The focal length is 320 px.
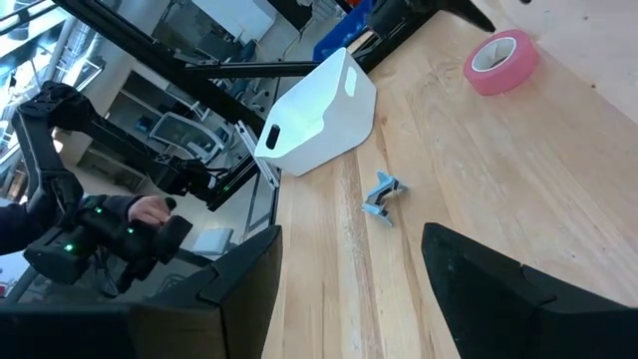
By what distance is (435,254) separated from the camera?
0.10 meters

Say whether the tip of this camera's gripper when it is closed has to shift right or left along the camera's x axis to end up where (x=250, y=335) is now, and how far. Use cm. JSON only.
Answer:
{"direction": "left", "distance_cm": 2.6}

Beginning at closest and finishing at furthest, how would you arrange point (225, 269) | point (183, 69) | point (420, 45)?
point (225, 269)
point (420, 45)
point (183, 69)

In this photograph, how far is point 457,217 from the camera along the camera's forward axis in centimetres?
28.4

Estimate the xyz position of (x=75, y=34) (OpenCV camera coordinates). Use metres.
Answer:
(-2.774, -1.682, 3.619)

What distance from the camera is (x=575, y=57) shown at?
27.6 cm

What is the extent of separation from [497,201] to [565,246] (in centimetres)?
6.0

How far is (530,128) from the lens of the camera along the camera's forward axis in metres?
0.27

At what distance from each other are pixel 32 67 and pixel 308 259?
15.287 feet

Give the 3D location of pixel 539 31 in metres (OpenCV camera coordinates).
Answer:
(0.221, -0.152, 0.320)

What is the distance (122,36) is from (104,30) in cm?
2.5

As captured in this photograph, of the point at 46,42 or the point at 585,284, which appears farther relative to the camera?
the point at 46,42

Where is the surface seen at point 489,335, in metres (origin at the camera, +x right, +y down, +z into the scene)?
(0.038, 0.034, 0.070)

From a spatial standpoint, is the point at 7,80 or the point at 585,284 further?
the point at 7,80

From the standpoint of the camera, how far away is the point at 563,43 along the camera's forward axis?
0.956ft

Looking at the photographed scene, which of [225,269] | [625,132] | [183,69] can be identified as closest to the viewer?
[225,269]

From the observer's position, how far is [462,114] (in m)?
0.34

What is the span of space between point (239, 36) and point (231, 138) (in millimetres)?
1771

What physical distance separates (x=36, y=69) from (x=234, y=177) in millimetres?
4262

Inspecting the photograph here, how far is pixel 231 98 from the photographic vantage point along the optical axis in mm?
602

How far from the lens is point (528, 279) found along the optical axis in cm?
6.6

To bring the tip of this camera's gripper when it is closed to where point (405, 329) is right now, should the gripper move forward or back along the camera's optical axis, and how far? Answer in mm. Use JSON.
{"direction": "forward", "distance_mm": 157}

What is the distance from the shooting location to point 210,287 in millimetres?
63

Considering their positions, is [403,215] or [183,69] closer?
[403,215]

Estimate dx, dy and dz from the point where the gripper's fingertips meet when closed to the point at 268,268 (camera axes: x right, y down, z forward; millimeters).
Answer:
(-24, 4, -24)

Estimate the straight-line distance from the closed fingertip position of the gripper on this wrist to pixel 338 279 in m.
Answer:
0.26

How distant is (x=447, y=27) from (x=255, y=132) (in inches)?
15.02
